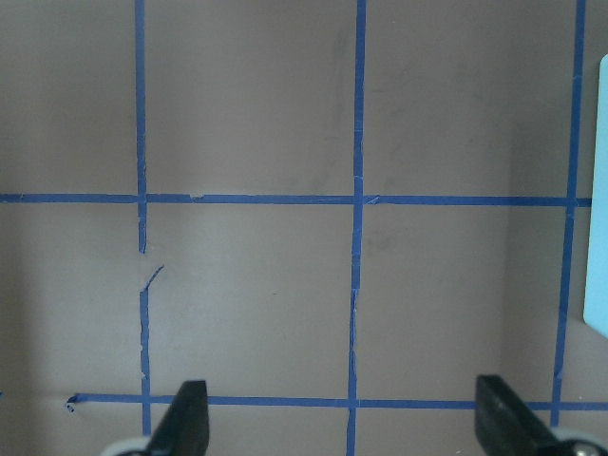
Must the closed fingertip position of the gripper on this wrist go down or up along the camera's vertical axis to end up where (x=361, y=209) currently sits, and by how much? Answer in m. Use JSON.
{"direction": "up", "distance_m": 0.079}

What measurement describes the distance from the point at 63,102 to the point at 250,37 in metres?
0.225

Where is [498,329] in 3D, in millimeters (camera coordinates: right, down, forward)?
(223, 117, 511)

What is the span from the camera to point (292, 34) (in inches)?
19.11

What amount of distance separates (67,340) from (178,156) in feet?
0.849

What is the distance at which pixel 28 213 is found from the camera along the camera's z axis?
0.514 m

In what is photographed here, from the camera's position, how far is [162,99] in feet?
1.628

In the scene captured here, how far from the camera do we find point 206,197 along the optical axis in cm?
50.6

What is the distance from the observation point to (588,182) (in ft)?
1.614

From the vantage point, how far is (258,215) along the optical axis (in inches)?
19.94

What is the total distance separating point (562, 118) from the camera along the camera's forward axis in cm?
48.6

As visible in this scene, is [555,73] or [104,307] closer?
[555,73]

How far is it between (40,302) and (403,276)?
1.409ft

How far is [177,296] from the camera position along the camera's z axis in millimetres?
519

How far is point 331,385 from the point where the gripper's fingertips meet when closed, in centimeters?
38.6

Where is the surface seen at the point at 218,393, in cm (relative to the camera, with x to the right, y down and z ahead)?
(-10.5, 19.8, 52.9)

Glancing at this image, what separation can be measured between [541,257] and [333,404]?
0.963 ft

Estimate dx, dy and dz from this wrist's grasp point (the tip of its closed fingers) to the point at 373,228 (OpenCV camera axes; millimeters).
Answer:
(66, -57, 344)

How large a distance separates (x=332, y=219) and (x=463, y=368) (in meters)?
0.231

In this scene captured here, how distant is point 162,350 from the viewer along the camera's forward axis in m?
0.526

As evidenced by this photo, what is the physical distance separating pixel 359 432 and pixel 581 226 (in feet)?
1.150

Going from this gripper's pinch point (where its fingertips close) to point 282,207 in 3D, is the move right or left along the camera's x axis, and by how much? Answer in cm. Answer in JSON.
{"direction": "left", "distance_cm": 3.8}

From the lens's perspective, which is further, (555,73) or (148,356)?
(148,356)

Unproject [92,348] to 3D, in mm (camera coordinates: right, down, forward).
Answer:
(-255, 144, 528)
